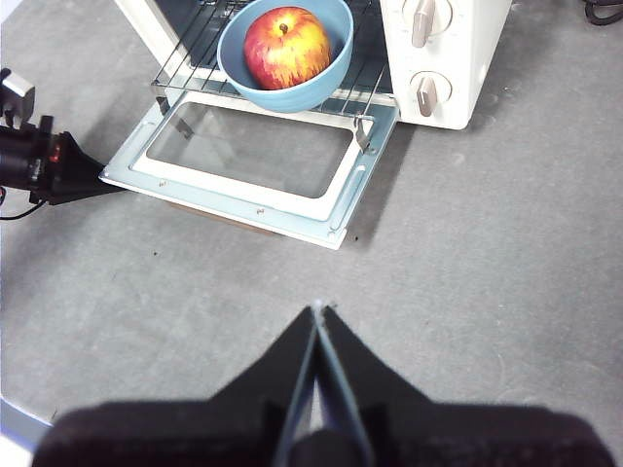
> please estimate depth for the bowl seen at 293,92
0.350m
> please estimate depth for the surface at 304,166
0.481m
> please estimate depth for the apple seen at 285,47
0.357m
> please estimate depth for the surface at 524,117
0.440m
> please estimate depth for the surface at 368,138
0.424m
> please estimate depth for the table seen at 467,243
0.394m
